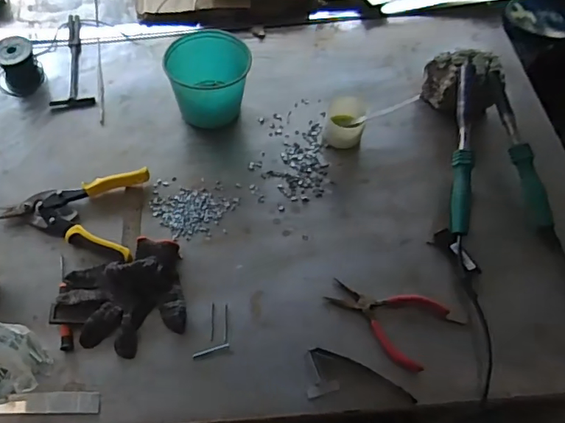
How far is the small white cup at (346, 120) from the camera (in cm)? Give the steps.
Edges: (343, 96), (343, 150)
Actual span across the line of sight ≈ 8.6 cm
Span in pixels = 150 - 96 = 54 px
Focal length ≈ 490 px
Distance = focal length · actual span / span in pixels = 490 · 8.6 / 54 = 78.0 cm
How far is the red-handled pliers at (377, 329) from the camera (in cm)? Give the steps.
Edges: (326, 296), (421, 371)
Actual span across the line of sight ≈ 16.3 cm
Span in pixels = √((421 - 326)² + (371 - 296)²) = 121 px
Distance = focal length · actual span / span in pixels = 490 · 16.3 / 121 = 66.0 cm
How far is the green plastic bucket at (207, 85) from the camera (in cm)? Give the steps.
Edges: (206, 29), (206, 130)
Actual span across the line of sight ≈ 16.3 cm
Span in pixels = 130 - 29 = 101 px
Distance = focal length · actual span / span in pixels = 490 · 16.3 / 101 = 79.1 cm
